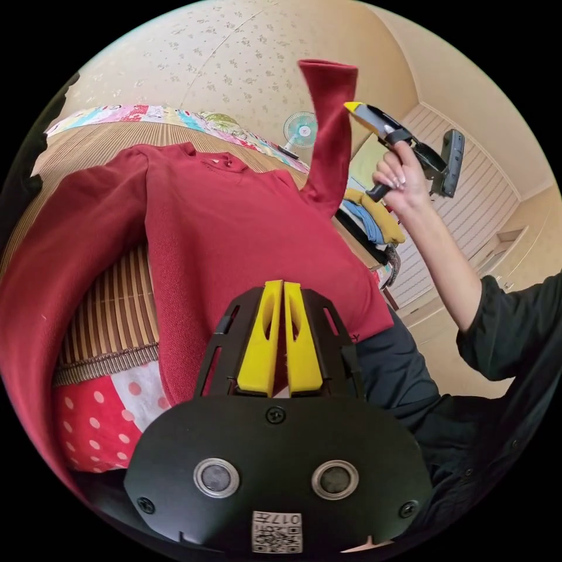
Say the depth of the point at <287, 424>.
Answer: Around 4.4 centimeters.
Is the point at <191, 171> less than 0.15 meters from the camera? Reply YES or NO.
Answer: NO.
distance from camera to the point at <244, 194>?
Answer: Around 33.2 centimeters.
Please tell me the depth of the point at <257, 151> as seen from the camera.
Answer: Around 91.7 centimeters.
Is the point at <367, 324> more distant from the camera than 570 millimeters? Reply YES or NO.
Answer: NO.
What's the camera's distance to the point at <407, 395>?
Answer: Around 34.3 centimeters.
